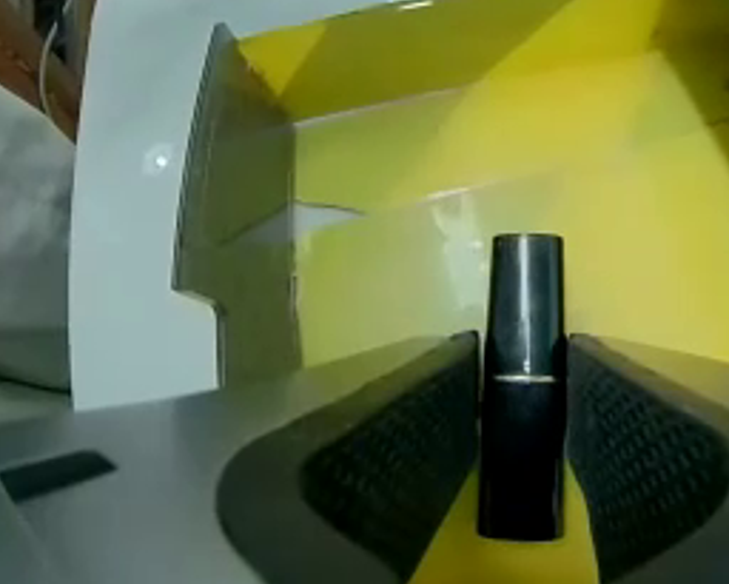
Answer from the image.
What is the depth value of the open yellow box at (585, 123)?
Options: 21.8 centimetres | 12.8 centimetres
12.8 centimetres

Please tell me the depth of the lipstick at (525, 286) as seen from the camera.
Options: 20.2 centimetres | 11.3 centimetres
11.3 centimetres

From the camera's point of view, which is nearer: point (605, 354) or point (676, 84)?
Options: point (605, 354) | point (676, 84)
point (605, 354)

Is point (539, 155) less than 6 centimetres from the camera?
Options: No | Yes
No

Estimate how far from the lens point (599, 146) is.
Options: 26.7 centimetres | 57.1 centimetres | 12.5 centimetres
12.5 centimetres

